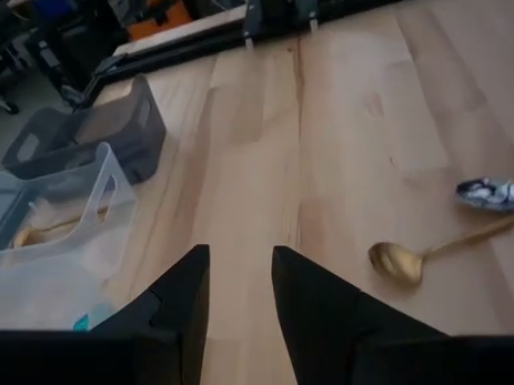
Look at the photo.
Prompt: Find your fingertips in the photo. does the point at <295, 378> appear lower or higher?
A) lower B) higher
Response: A

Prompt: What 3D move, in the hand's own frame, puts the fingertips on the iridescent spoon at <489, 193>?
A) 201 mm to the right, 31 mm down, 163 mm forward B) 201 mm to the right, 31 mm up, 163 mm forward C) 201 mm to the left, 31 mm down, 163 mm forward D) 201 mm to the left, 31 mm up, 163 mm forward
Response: A

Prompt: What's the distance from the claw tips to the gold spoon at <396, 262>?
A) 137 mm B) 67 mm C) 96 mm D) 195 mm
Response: D

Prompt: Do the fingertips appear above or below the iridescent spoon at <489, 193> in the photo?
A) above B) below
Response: B

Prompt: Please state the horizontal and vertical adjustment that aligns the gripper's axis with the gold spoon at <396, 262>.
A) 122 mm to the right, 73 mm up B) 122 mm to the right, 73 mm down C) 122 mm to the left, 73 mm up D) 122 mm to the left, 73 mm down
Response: B

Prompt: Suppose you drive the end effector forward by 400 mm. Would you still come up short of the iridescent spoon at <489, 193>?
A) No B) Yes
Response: A

